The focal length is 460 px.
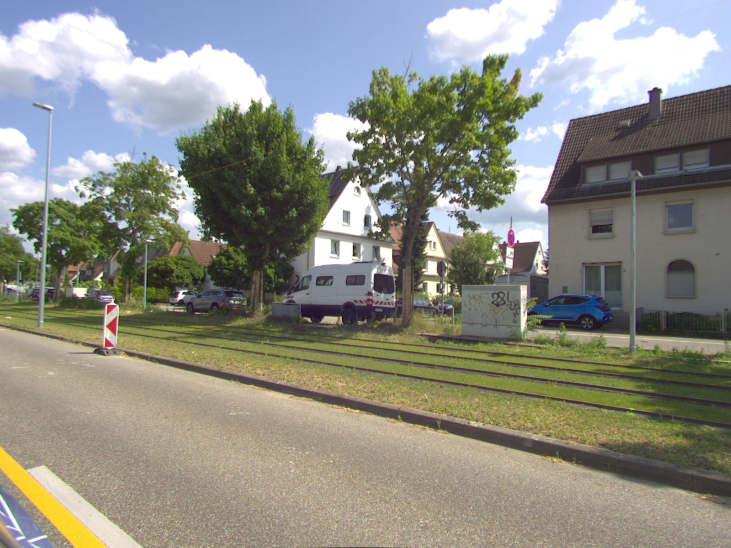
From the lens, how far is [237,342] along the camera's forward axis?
14018 mm

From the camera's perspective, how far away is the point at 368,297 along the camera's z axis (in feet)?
61.9

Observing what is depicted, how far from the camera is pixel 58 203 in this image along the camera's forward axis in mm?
46079

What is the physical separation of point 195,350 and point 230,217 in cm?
1158

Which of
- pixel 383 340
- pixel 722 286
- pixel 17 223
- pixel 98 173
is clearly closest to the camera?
pixel 383 340

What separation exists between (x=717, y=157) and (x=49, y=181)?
96.2 feet

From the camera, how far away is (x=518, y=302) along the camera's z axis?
1387cm

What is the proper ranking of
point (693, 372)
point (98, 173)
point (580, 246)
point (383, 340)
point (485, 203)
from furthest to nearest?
point (98, 173), point (580, 246), point (485, 203), point (383, 340), point (693, 372)

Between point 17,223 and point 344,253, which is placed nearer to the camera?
point 344,253

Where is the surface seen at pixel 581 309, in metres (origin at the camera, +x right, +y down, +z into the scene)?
(10.16, 1.62, 21.57)

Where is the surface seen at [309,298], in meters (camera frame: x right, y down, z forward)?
(-2.57, 1.12, 20.95)

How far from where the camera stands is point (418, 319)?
17.3 metres

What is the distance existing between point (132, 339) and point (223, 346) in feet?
11.6

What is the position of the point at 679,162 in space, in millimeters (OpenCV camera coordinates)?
(15279, -5295, 22326)

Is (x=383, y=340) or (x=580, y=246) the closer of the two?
(x=383, y=340)

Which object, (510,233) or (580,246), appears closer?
(510,233)

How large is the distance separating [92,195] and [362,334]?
26700 millimetres

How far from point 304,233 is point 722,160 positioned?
64.4 ft

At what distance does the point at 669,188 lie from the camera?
850 inches

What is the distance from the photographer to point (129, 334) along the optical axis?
16.0 meters

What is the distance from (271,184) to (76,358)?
12512 millimetres

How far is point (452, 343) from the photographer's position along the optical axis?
13889 mm

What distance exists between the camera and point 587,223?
2406 centimetres
